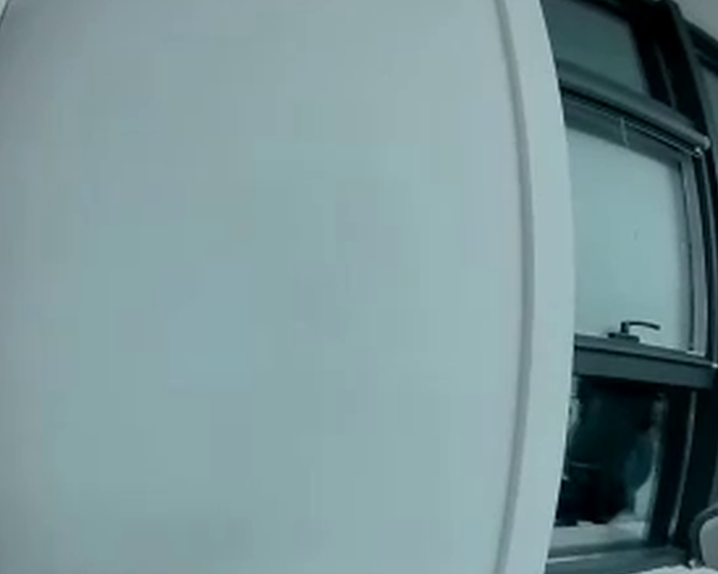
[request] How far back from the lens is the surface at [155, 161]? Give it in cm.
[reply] 63.0 centimetres
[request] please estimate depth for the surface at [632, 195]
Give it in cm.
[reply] 126.7 centimetres
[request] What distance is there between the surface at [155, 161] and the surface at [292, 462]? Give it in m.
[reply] 0.546 metres
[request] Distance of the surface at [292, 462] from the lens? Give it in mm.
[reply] 567 millimetres
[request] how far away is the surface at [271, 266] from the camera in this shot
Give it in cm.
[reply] 62.8 centimetres
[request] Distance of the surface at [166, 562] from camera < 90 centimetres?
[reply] yes
